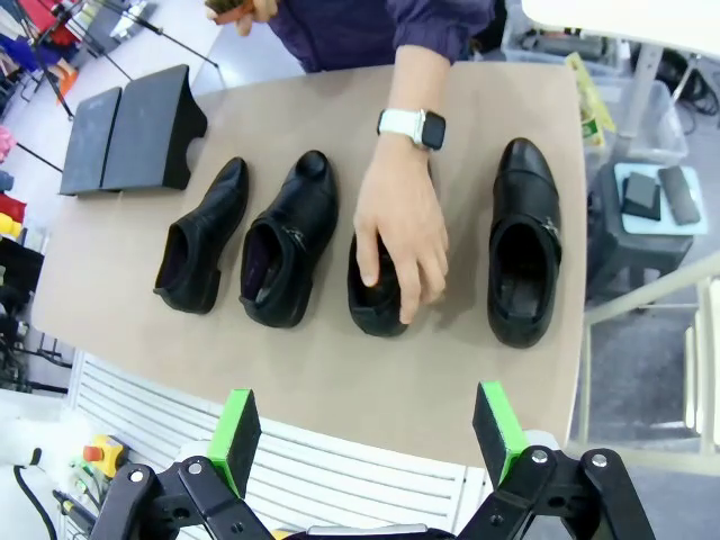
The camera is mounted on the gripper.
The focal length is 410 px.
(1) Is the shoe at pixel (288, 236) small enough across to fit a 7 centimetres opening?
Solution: No
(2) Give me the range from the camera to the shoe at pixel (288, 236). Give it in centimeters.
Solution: 50.9 centimetres
